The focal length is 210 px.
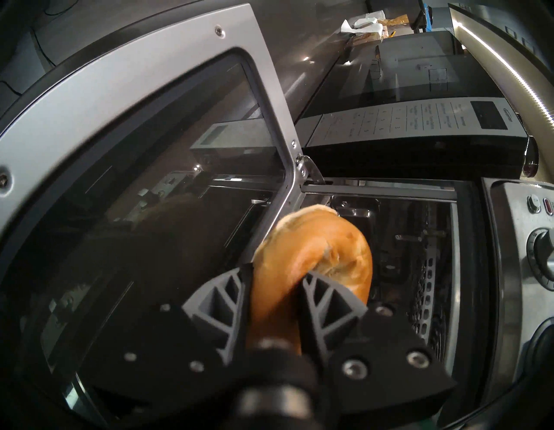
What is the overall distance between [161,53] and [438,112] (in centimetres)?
26.8

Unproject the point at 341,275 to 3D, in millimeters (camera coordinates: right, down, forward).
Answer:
(40, 38, 121)

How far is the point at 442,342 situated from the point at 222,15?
27.1 cm

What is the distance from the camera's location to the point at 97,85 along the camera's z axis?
7.4 cm

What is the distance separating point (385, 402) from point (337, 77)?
0.492m

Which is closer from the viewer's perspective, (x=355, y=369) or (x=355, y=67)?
(x=355, y=369)

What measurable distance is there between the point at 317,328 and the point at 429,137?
216 mm

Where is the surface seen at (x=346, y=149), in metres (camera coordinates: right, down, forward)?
(0.085, -0.071, 0.241)

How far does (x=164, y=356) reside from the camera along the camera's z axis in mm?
53

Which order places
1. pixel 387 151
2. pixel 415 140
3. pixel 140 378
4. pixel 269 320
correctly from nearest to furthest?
pixel 140 378 → pixel 269 320 → pixel 415 140 → pixel 387 151

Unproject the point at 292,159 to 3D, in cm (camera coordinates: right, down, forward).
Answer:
(2.0, -5.5, 22.8)

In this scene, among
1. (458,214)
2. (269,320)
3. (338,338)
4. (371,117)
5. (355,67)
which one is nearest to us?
(338,338)

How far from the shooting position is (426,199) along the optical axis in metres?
0.181

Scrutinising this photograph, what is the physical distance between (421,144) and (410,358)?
8.40 inches

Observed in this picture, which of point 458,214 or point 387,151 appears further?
point 387,151

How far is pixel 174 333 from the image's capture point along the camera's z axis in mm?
63

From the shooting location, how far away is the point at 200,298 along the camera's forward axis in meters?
0.085

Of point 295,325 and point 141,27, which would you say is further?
point 141,27

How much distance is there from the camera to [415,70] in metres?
0.291

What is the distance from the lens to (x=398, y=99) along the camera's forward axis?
25.5 cm

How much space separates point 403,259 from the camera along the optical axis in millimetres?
217

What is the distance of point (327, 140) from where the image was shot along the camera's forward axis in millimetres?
258

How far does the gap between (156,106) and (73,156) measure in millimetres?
50
